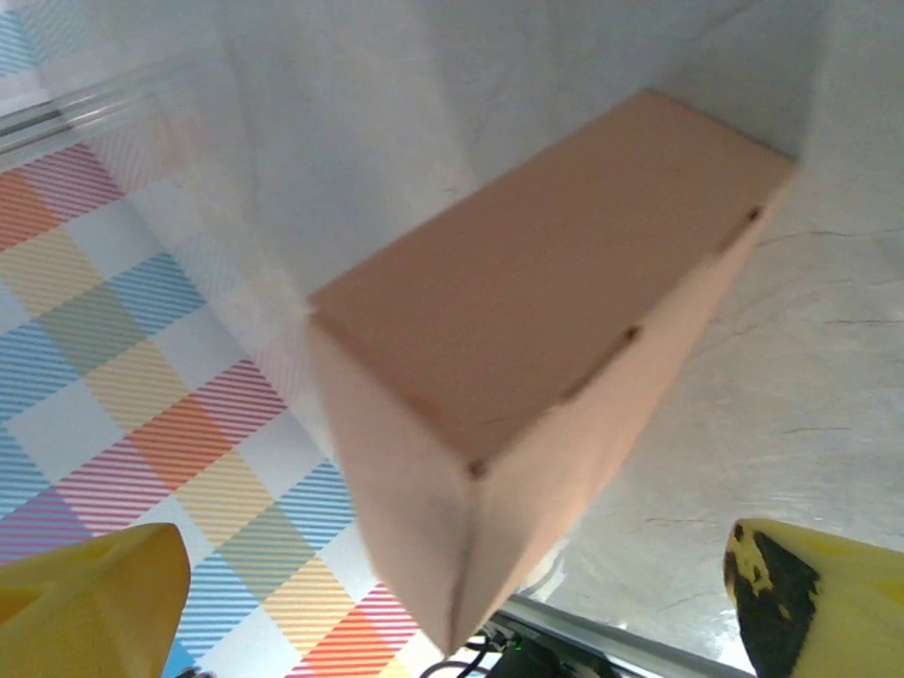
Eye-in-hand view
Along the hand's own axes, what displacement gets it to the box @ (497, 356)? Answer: right 7 mm, up 32 mm and forward 8 mm
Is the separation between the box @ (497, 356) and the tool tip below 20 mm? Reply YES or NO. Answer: NO
